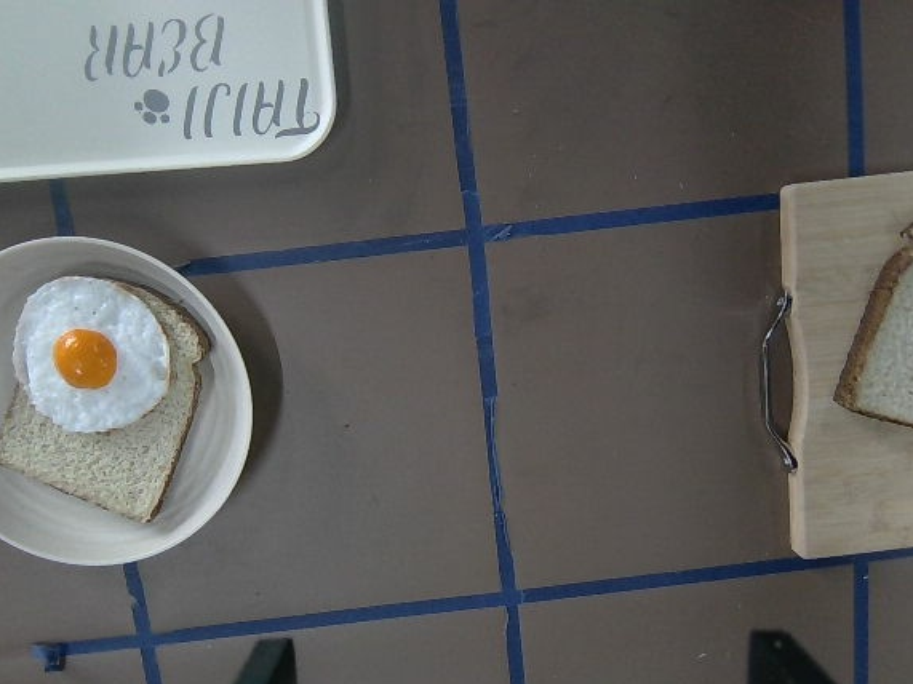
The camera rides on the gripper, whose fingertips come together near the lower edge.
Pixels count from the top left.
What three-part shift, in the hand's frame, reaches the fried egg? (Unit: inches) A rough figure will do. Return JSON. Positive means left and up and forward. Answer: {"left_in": 9, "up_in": 2, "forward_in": 11}
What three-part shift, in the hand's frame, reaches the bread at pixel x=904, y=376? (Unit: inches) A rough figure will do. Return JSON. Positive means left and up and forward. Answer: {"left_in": -10, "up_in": 1, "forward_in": 12}
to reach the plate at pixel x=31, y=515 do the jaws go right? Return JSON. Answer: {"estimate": false}
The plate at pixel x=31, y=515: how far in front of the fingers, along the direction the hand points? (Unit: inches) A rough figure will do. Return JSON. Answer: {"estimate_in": 12}
